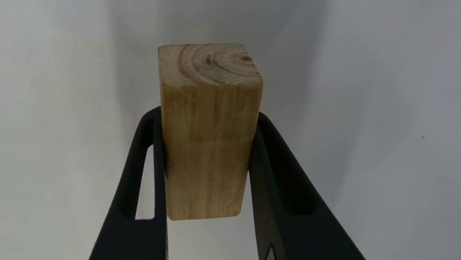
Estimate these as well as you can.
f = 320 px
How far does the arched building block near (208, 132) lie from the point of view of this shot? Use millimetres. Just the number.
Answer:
98
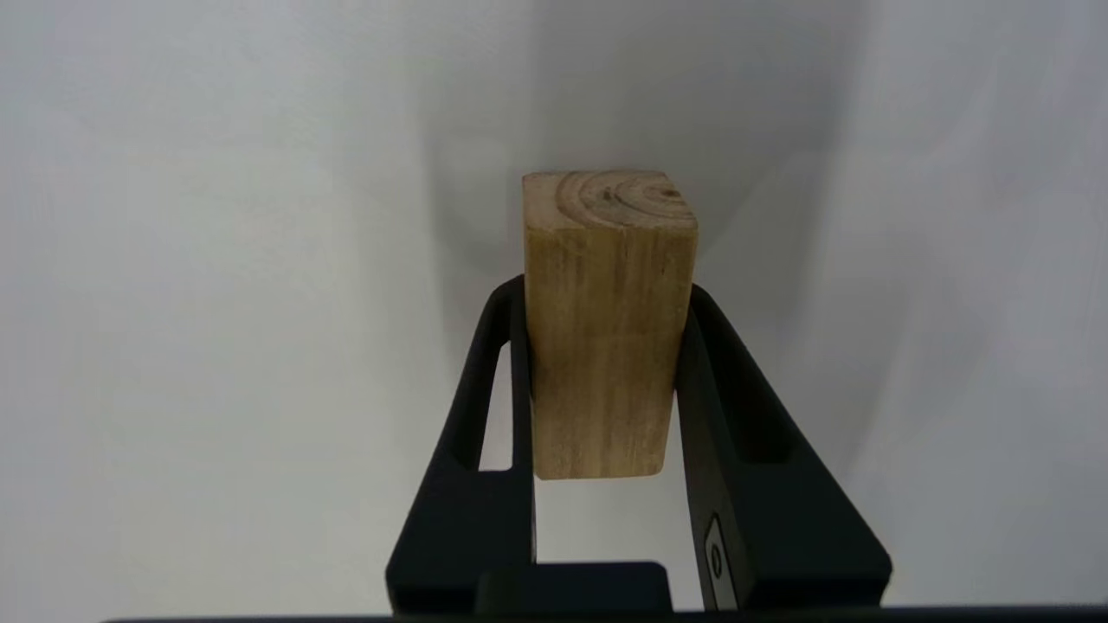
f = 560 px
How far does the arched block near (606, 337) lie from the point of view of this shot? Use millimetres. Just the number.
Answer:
100
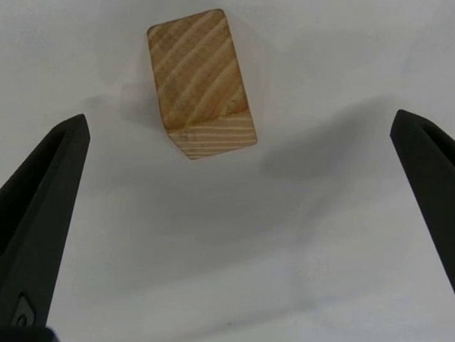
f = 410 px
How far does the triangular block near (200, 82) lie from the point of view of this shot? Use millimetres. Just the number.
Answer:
117
